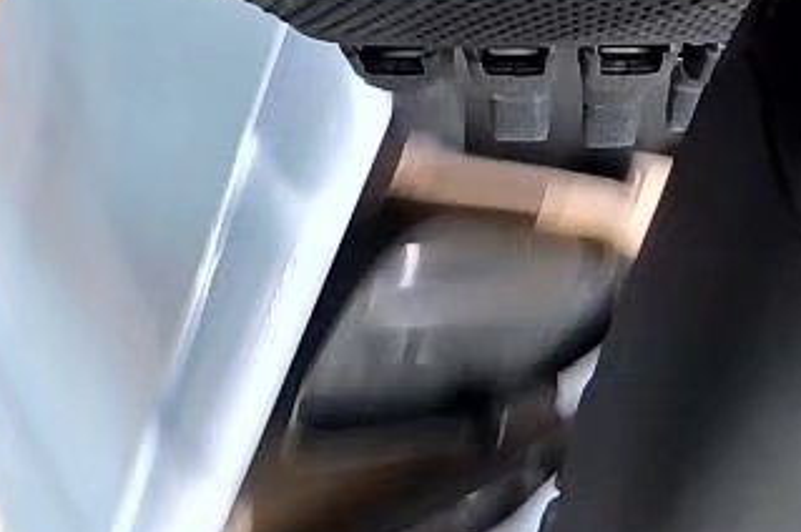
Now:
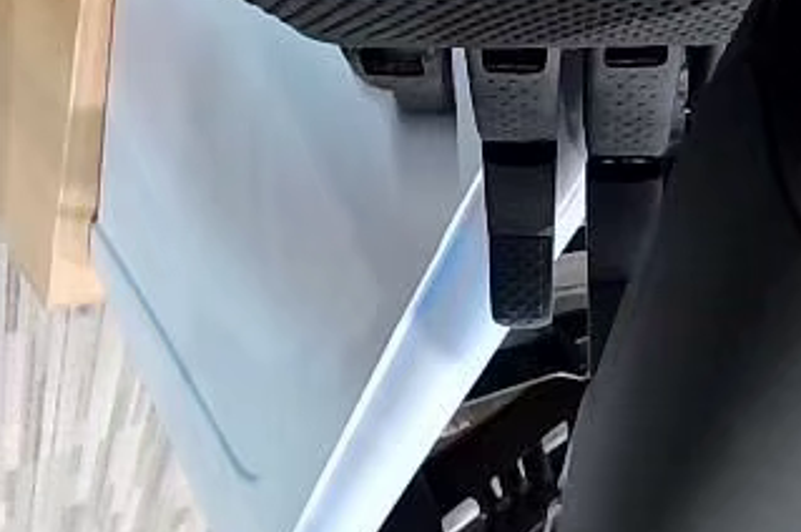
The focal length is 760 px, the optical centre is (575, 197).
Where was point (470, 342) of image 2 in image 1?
[324, 231]
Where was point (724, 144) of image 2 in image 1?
on the gripper
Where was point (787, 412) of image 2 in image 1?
on the gripper
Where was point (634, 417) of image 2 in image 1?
on the gripper
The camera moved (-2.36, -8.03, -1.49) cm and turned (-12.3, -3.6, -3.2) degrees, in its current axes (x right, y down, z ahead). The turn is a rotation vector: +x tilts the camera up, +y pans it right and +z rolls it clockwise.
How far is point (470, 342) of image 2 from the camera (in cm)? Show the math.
Match in image 1: (324, 231)
Lens distortion: small
Without the rotation = (324, 231) rotated by (12.3, 3.6, 3.2) degrees = (376, 55)
Shift in y = 55 - 342 = -287 px
Pixels from centre = 55 - 197 = -142 px
Depth = (focal length * move down - pixels from centre * move ahead) / shift = (760 * (-8.03) - (-142) * (-1.49)) / (-287) = (-6102.8 - 211.58) / (-287) = -6314.38 / (-287) = 22.0 cm
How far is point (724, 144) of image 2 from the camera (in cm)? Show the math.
Match in image 1: it moves with the camera, so can't triangulate
Depth by eye: about 5.8 cm
